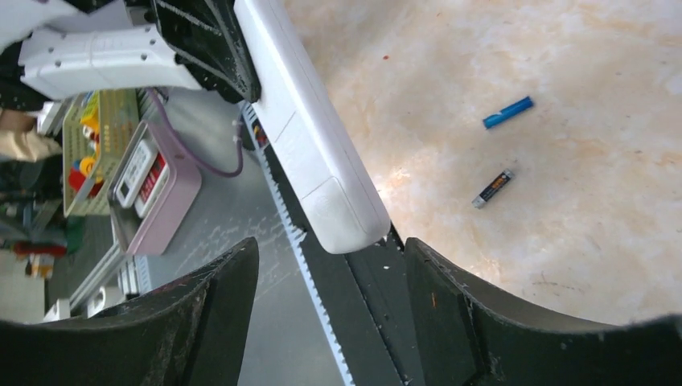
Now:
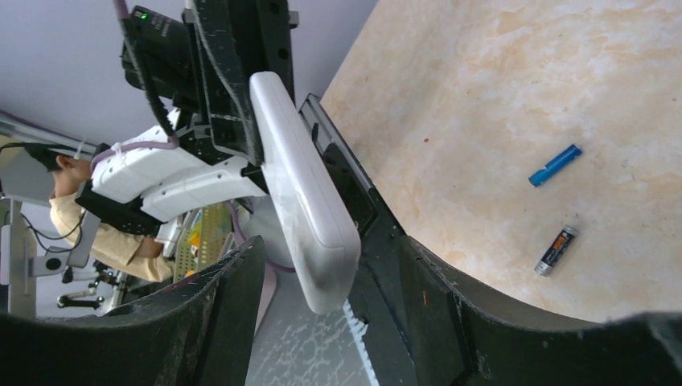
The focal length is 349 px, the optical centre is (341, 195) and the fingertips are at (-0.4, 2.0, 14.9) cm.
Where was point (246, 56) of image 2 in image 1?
out of view
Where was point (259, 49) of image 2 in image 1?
out of view
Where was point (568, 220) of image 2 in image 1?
[507, 164]
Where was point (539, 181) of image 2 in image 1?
[491, 124]
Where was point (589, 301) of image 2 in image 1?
[508, 232]
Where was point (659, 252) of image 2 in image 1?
[569, 201]
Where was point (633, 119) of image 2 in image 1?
[581, 84]
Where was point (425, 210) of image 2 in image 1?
[375, 131]
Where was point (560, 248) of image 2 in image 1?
[497, 188]
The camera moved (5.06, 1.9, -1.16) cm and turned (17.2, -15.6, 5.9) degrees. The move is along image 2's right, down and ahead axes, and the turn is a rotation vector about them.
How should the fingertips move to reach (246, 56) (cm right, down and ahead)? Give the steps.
Match in image 1: out of view, so can't triangulate
Depth by eye ≈ 24.0 cm
Right of the camera = (x - centre x) * depth / focal length = (246 - 341) * 24.0 / 349 = -6.5 cm
Down from the camera = (y - centre y) * depth / focal length = (56 - 195) * 24.0 / 349 = -9.6 cm
From the fingertips = (right, down, depth) - fingertips = (-6.5, -9.6, 24.0) - (-0.4, 2.0, 14.9) = (-6.1, -11.6, 9.1) cm
Between the fingers? no
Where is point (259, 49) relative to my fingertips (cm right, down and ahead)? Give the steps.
Match in image 1: out of view, so can't triangulate
Depth by eye ≈ 24.2 cm
Right of the camera = (x - centre x) * depth / focal length = (259 - 341) * 24.2 / 349 = -5.7 cm
Down from the camera = (y - centre y) * depth / focal length = (49 - 195) * 24.2 / 349 = -10.1 cm
From the fingertips = (right, down, depth) - fingertips = (-5.7, -10.1, 24.2) - (-0.4, 2.0, 14.9) = (-5.3, -12.1, 9.3) cm
Between the fingers? no
